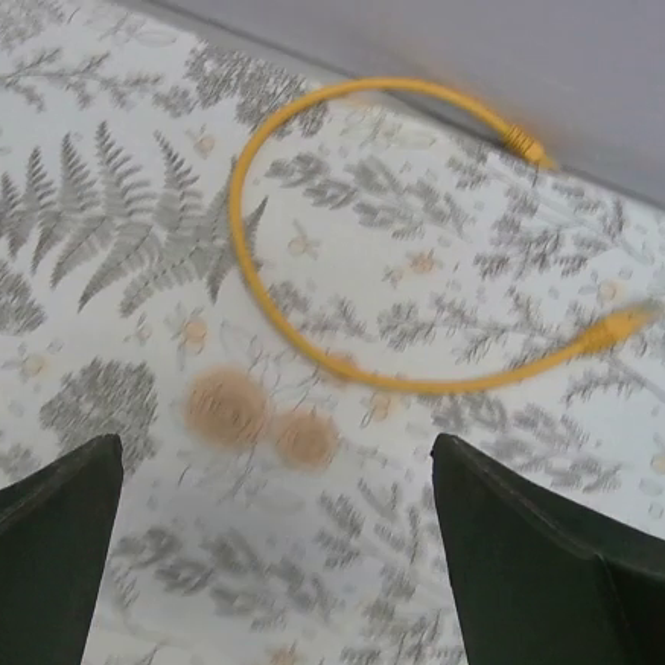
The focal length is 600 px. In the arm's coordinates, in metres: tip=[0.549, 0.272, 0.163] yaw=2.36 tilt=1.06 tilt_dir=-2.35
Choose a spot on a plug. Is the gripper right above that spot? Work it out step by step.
Plug: at (624, 323)
Spot straight below the gripper: (278, 466)
Gap right in the image ~ 0.172 m
Gap up in the image ~ 0.071 m
Image right, in the arm's axes = (cos(yaw), sin(yaw)) = (cos(2.36), sin(2.36)) = (-0.710, 0.704)
Image up, in the arm's axes = (-sin(yaw), cos(yaw)) = (-0.704, -0.710)
Move = gap right * image right + gap up * image up = 0.172 * (-0.710, 0.704) + 0.071 * (-0.704, -0.710) = (-0.172, 0.071) m
New position = tip + move = (0.549, 0.272) + (-0.172, 0.071) = (0.377, 0.343) m
Distance to move = sqrt((-0.172)**2 + 0.071**2) = 0.186 m
Lined up (within 0.02 m)? 0.186 >= 0.02, so no
